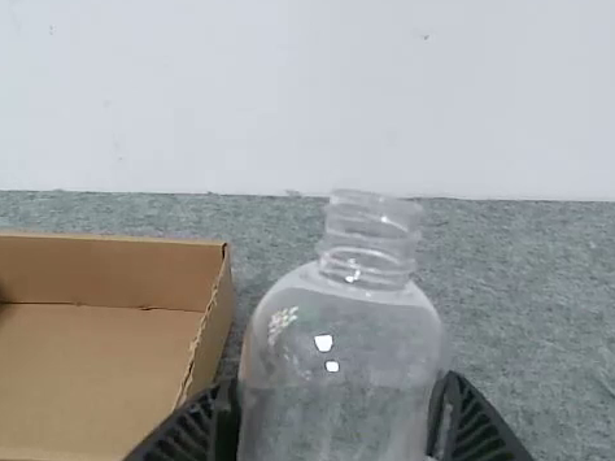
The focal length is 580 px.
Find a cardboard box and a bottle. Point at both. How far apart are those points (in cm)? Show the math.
Cardboard box: at (68, 342), depth ~ 35.2 cm
Bottle: at (337, 368), depth ~ 12.3 cm
Difference in the image plane ~ 16.9 cm
Depth difference = 35.2 - 12.3 = 22.9 cm
Total distance = sqrt(difference in the image plane**2 + depth difference**2) = sqrt(16.9**2 + 22.9**2) = 28.5 cm
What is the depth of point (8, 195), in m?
0.494
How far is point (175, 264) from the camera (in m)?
0.352
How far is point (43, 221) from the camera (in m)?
0.462
